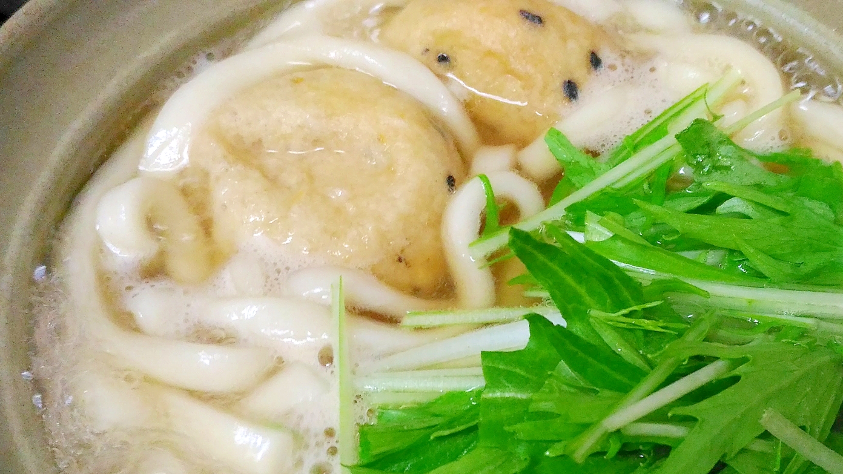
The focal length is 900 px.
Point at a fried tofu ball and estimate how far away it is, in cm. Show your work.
Location: (329, 175)
Edges: (195, 136), (442, 211)
Size in the image = √((442 − 195)² + (211 − 136)²) = 258 px
True size ≈ 5.3 cm
Distance from the camera = focal length × true size / size in the image = 900 × 5.3 / 258 = 18.5 cm
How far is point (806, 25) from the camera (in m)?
0.203
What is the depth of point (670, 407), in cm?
14.2
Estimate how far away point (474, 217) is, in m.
0.185
